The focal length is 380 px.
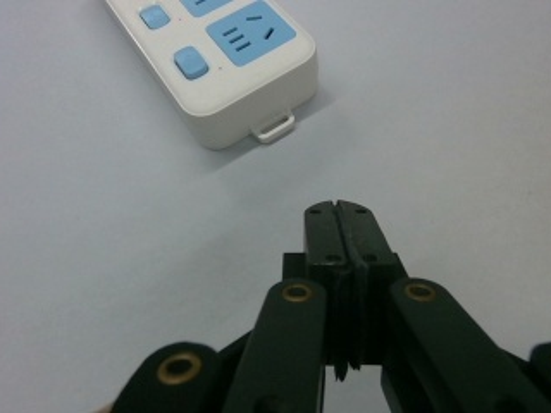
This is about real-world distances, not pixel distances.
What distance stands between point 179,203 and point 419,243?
4.37 inches

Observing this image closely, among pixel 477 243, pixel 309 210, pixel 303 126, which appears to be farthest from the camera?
pixel 303 126

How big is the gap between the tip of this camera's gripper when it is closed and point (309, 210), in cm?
1.1

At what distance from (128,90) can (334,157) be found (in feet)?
0.407

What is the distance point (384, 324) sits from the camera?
77 millimetres

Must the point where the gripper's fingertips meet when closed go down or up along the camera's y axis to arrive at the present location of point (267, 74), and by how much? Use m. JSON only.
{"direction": "up", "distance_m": 0.067}

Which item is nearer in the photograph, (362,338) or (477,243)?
(362,338)

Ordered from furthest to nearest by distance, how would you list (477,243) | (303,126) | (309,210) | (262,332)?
(303,126) → (477,243) → (309,210) → (262,332)

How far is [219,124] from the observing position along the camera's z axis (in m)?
0.172

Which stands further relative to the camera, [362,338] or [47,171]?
[47,171]

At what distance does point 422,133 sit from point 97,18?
216 millimetres

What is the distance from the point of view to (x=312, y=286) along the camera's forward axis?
0.074m

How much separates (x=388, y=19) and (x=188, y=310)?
0.194m

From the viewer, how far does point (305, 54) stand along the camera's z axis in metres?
0.172

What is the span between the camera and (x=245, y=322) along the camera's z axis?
0.154 metres

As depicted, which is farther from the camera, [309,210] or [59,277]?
[59,277]

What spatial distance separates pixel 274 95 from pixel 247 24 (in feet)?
0.133

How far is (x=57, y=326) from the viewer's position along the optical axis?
0.163m

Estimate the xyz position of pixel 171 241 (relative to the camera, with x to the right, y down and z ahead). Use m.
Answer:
(-0.047, 0.016, 0.173)

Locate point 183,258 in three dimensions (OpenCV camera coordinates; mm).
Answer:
(-40, 23, 169)

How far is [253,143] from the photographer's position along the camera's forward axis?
19.0 centimetres

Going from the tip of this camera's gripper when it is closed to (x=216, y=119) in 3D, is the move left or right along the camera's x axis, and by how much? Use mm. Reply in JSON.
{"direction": "left", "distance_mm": 45}

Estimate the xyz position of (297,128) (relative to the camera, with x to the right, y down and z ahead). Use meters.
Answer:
(0.011, -0.040, 0.191)

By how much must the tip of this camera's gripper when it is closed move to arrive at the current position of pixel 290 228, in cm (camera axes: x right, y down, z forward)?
(-1.2, 0.2, 5.6)

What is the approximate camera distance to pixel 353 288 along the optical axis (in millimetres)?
80

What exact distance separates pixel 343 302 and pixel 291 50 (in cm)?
13.2

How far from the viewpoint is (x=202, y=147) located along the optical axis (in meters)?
0.193
